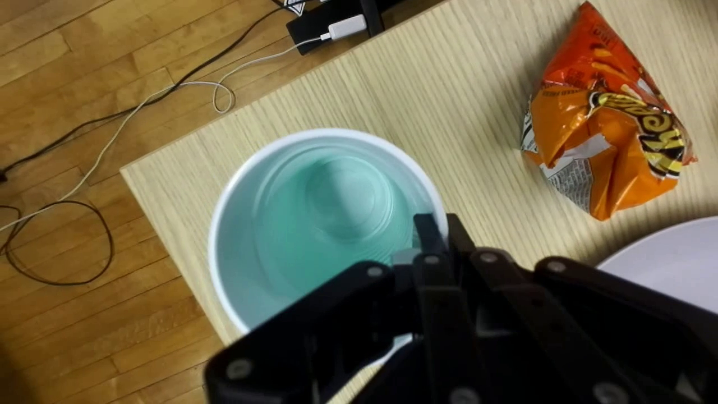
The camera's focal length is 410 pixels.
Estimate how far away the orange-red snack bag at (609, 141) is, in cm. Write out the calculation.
Physical span ≈ 9.0 cm
Edges: (547, 65), (656, 198)
Span in pixels = sqrt((656 - 547)^2 + (198 - 65)^2) = 172 px
Depth = focal length * physical span / span in pixels = 410 * 9.0 / 172 = 21.5 cm
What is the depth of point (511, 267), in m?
0.124
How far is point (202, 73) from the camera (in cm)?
92.5
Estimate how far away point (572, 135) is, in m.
0.214
